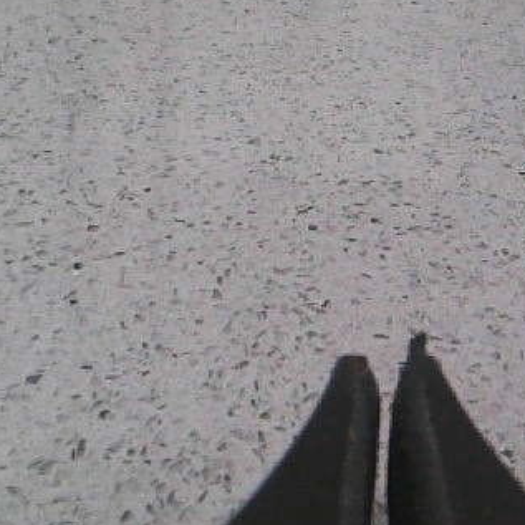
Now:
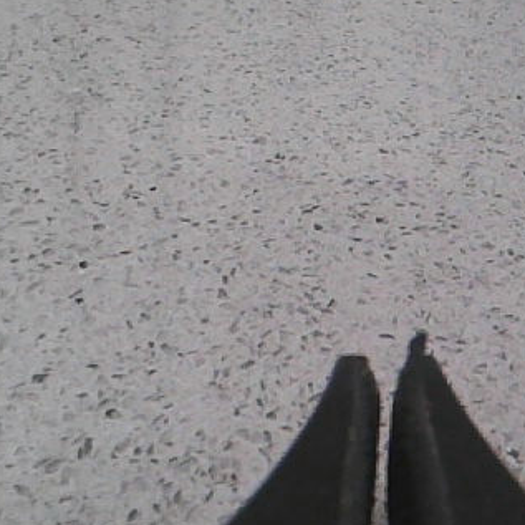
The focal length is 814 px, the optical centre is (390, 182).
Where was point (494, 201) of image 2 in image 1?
[489, 200]
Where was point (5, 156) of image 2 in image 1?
[0, 157]
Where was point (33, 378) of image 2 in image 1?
[27, 379]
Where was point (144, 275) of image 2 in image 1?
[139, 276]
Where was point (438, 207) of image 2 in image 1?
[432, 207]
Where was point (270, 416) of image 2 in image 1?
[264, 416]
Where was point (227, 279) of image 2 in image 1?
[222, 279]
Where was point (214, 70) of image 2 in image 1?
[209, 71]
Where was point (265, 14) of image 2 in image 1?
[261, 14]
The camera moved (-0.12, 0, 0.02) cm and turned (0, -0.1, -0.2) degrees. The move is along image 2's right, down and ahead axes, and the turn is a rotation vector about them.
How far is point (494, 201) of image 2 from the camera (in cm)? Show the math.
In image 1: (489, 200)
Lens distortion: small
Without the rotation = (489, 200) rotated by (0, 0.1, 0.2) degrees = (490, 200)
Shift in x = 490 - 494 = -4 px, too small to triangulate
Depth ≈ 23.5 cm
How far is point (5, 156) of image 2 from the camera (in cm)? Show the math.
In image 1: (0, 157)
Lens distortion: small
Without the rotation = (0, 157) rotated by (0, 0.1, 0.2) degrees = (2, 156)
Shift in x = 2 - 5 = -3 px, too small to triangulate
Depth ≈ 21.7 cm
